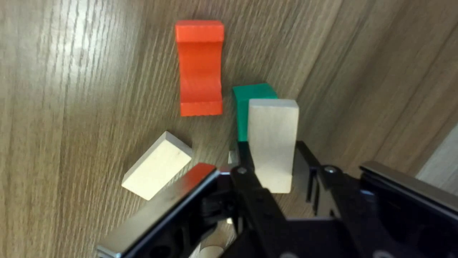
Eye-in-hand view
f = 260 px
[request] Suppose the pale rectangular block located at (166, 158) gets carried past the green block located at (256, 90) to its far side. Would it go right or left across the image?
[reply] Right.
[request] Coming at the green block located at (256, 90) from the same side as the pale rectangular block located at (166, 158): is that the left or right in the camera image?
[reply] Left.
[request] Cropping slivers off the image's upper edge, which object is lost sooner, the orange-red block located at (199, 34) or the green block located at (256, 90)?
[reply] The orange-red block.
